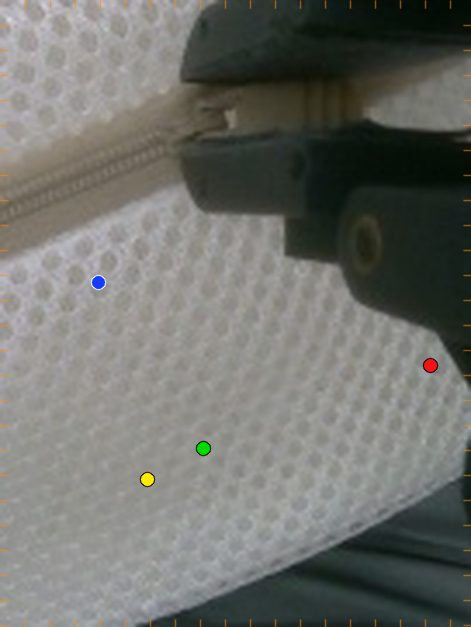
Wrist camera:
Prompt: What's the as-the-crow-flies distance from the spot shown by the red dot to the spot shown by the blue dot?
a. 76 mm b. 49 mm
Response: b

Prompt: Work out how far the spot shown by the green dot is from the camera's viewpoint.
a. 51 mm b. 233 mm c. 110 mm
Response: c

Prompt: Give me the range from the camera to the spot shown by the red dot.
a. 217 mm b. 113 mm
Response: b

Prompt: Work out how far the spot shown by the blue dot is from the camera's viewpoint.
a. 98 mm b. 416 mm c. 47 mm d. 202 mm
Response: a

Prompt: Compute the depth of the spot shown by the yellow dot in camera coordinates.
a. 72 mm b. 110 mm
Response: b

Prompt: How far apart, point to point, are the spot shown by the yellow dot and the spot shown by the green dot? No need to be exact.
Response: 9 mm.

